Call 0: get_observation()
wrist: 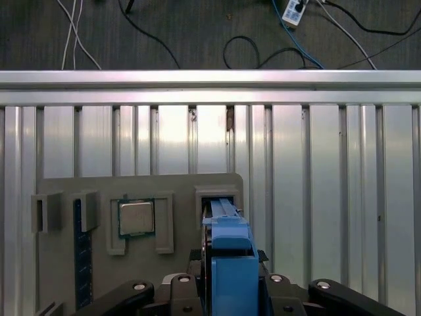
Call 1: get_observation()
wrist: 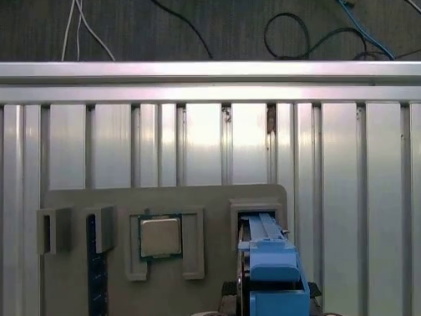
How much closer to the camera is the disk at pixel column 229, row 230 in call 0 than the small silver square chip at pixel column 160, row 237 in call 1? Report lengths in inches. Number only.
5.6
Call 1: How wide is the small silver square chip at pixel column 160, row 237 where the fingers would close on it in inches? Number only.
1.3
